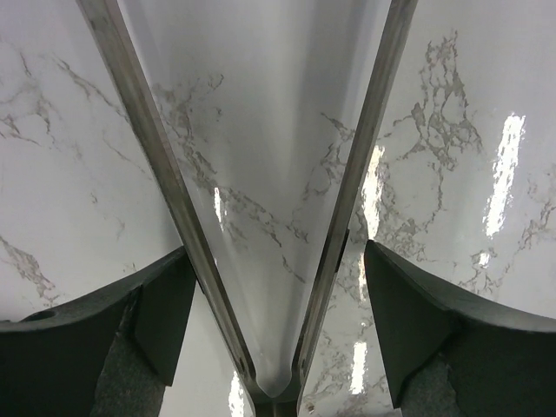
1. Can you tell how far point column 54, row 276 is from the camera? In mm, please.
Somewhere near 157 millimetres.
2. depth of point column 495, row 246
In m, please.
Around 0.158 metres.
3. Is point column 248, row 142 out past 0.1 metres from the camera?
yes
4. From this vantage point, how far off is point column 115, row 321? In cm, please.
About 7.8 centimetres from the camera.
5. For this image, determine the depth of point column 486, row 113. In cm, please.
Point column 486, row 113 sits about 13.6 centimetres away.
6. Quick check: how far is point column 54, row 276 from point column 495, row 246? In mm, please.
Estimated: 206 millimetres.
